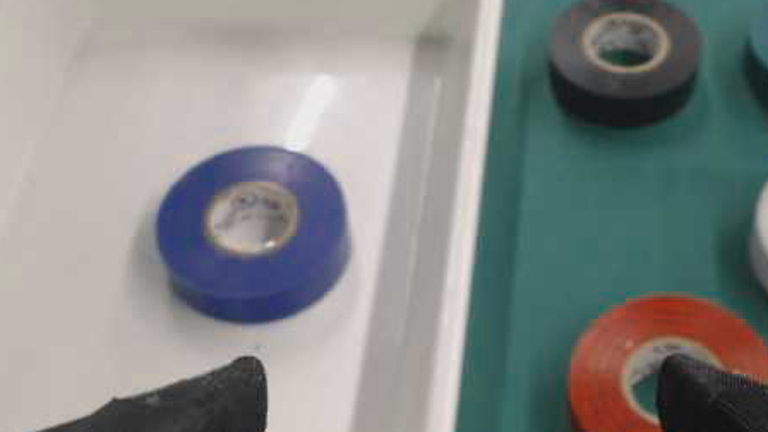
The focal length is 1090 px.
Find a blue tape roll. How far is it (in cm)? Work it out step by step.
Location: (252, 239)
Edge pixels: (163, 257), (344, 212)
Size in pixels = sqrt((344 - 163)^2 + (257 - 212)^2) = 187 px
Actual size: about 7.1 cm
Distance = focal length * actual size / size in pixels = 1090 * 7.1 / 187 = 41.4 cm
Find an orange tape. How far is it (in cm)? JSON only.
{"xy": [623, 347], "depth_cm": 39.2}
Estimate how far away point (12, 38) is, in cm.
47.1
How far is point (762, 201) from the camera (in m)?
0.42
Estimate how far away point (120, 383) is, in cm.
41.1
